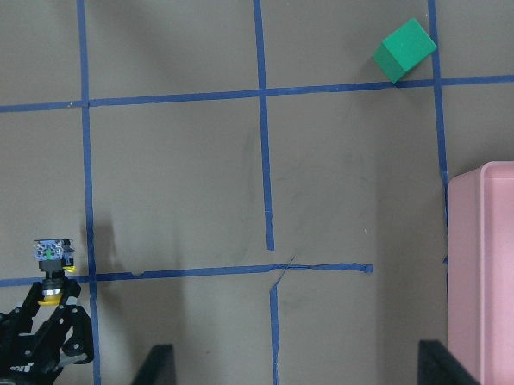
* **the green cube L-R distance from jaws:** 5.8 in to the right
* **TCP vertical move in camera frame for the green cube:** up
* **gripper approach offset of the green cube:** 13.8 in
